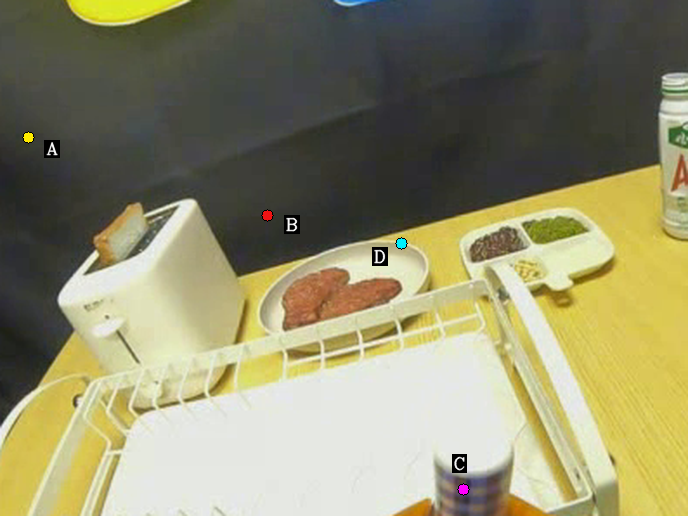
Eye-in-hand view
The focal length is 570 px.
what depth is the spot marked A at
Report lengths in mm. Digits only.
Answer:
785
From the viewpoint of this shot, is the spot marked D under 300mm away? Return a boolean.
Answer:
False
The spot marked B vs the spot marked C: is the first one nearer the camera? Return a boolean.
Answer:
False
